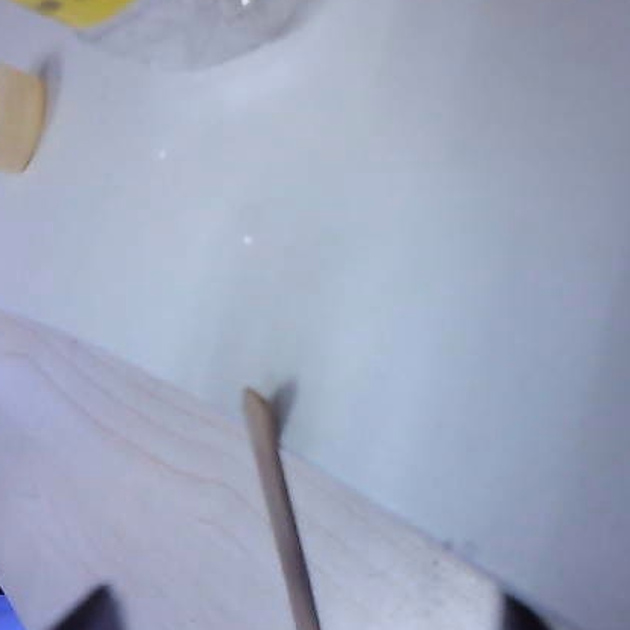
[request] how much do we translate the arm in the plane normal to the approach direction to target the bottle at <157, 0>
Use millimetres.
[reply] left by 28 mm and up by 67 mm
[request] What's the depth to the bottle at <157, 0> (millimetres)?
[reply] 113 mm
